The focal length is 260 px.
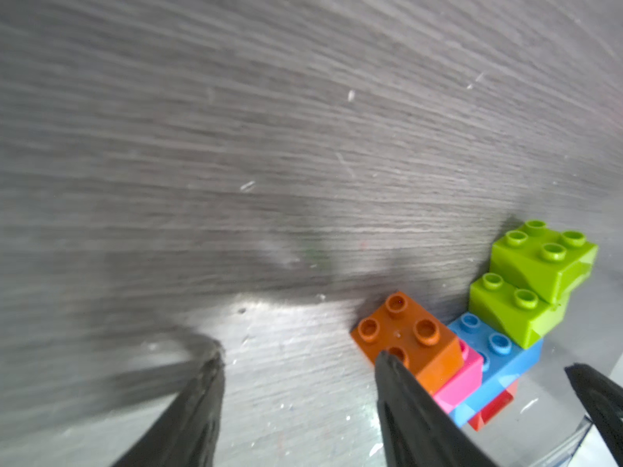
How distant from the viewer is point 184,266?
75 mm

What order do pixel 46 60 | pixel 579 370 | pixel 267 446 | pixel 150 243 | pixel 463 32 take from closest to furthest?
pixel 46 60 < pixel 150 243 < pixel 463 32 < pixel 267 446 < pixel 579 370

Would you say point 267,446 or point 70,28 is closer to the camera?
point 70,28

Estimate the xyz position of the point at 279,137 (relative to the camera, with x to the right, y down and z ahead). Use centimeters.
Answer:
(-0.9, -2.6, 7.5)

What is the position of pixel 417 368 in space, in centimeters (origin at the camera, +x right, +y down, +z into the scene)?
(3.8, 4.6, 10.0)

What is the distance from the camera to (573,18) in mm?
116

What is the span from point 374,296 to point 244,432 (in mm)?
78

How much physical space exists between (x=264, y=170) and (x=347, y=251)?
0.045 metres

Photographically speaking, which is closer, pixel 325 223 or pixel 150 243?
pixel 150 243

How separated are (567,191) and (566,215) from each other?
0.061ft

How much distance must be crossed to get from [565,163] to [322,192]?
15.4cm

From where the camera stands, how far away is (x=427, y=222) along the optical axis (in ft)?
0.387

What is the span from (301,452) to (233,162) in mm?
139

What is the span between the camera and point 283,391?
0.373 feet

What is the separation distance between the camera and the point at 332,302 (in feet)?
0.358

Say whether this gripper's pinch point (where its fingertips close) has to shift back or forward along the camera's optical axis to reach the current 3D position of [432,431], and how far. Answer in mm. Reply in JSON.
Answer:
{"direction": "back", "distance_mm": 32}

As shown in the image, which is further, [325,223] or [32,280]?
[325,223]

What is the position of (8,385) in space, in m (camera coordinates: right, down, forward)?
(-0.080, 0.038, 0.064)

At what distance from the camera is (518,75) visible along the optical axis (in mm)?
112

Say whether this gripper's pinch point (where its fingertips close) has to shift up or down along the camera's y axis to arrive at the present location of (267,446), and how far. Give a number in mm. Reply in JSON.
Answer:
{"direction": "down", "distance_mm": 43}

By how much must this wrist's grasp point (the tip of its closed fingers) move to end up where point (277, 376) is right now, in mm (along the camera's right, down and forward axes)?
(-8, 7, 13)

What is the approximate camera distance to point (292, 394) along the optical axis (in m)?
0.117

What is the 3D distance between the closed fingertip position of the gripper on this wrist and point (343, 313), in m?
0.031

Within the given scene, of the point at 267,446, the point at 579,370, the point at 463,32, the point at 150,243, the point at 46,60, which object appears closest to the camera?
the point at 46,60

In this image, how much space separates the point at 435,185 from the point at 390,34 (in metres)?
0.057

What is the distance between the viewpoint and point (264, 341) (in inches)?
3.91

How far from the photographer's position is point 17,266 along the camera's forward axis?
57mm
